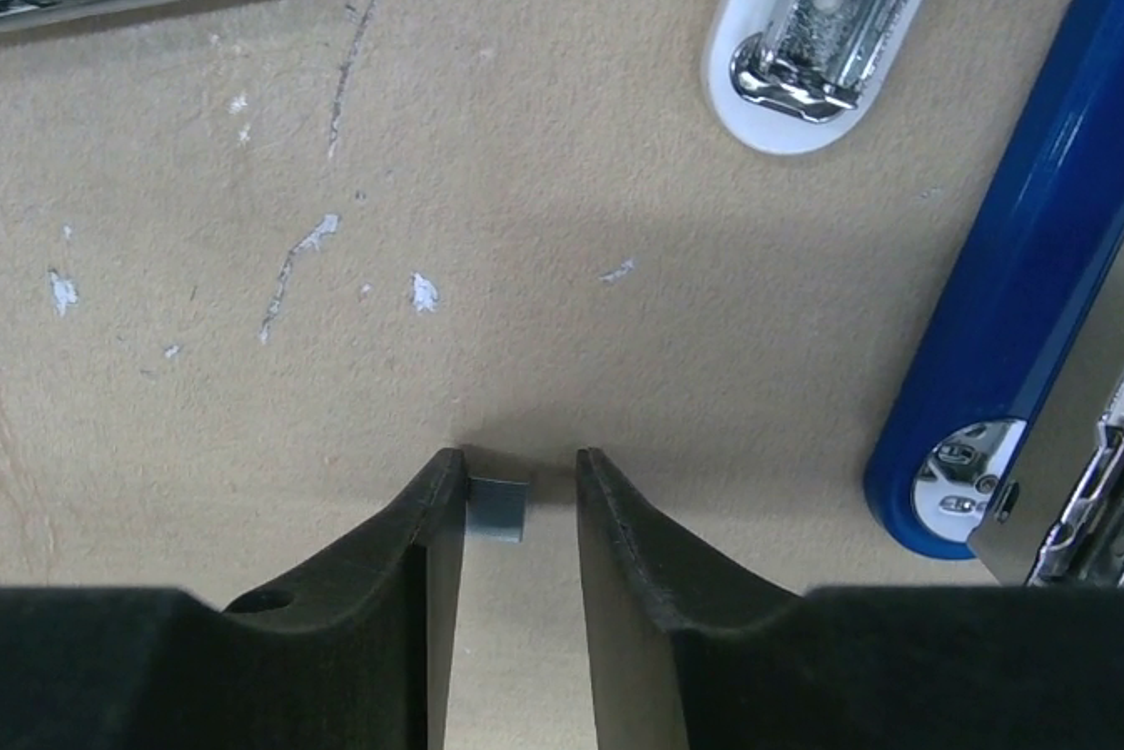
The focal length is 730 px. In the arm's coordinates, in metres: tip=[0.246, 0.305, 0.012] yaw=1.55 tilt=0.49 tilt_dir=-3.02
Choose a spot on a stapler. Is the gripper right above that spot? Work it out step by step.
Stapler: pixel (1034, 261)
Spot straight below the gripper: (521, 457)
Error right in the picture ≈ 0.087 m
Error up in the picture ≈ 0.045 m
Picture right, in the arm's axes = (cos(yaw), sin(yaw)) = (cos(1.55), sin(1.55)) = (0.021, 1.000)
Picture up, in the arm's axes = (-sin(yaw), cos(yaw)) = (-1.000, 0.021)
Move = error right × picture right + error up × picture up = 0.087 × (0.021, 1.000) + 0.045 × (-1.000, 0.021) = (-0.043, 0.088) m
New position = tip + move = (0.246, 0.305) + (-0.043, 0.088) = (0.203, 0.393) m
Length of the move = √((-0.043)² + 0.088²) = 0.098 m
Lined up (within 0.02 m)? 0.098 ≥ 0.02, so no
